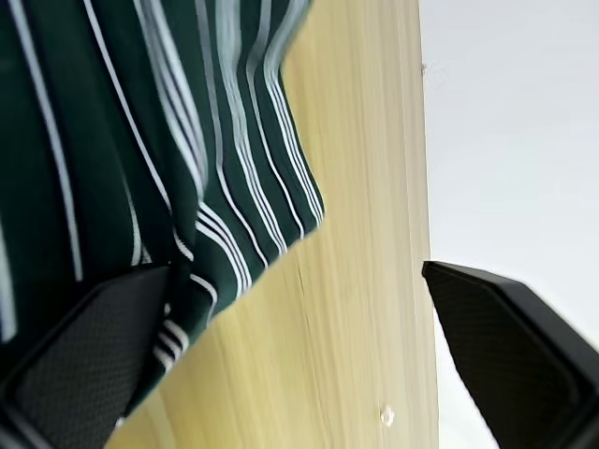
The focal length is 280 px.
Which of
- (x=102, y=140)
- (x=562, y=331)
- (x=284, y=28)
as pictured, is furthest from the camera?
(x=284, y=28)

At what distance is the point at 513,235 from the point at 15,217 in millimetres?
628

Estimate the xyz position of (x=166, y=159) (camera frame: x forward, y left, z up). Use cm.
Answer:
(8.9, 4.2, 2.6)

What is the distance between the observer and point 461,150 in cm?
51.4

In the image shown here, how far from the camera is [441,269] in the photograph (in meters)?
0.09

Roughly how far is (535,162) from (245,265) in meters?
0.55

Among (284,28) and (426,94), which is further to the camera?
(426,94)

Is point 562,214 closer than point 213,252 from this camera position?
No

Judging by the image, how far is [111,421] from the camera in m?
0.06

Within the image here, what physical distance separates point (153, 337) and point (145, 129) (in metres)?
0.06

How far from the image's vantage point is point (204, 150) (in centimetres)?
10.1

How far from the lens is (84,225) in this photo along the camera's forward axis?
0.07 m

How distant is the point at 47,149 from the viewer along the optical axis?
0.214 feet

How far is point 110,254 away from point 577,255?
2.123 ft

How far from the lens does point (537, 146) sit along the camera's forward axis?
0.46 metres

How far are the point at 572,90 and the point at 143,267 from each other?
2.020ft

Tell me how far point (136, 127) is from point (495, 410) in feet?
0.39

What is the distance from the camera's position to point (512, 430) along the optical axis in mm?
61

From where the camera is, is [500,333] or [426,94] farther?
[426,94]

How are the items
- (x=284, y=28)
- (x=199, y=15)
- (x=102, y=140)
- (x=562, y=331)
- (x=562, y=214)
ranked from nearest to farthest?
1. (x=562, y=331)
2. (x=102, y=140)
3. (x=199, y=15)
4. (x=284, y=28)
5. (x=562, y=214)

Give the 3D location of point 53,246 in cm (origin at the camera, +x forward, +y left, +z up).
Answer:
(6.7, 5.8, -0.1)

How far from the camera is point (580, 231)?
45.9 centimetres

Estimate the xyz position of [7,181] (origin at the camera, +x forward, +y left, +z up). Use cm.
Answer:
(5.9, 6.2, 1.3)
